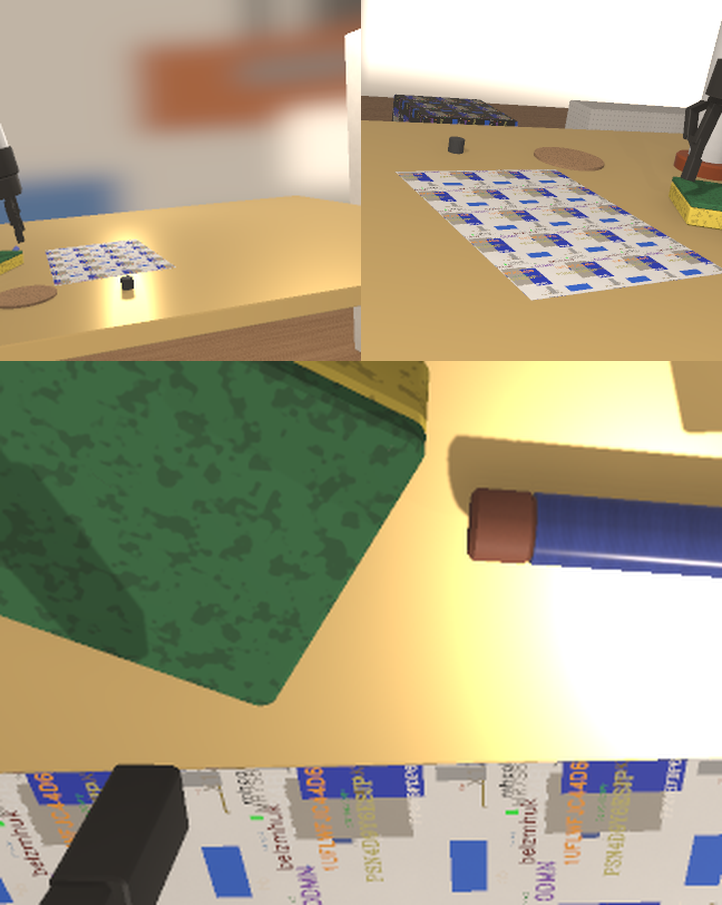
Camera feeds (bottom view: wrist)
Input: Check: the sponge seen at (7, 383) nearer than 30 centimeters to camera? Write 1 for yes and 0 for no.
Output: 1
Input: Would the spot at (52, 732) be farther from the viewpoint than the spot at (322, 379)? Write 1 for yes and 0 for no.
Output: 1
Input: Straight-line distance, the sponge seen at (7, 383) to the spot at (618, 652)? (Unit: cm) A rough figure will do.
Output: 12 centimeters
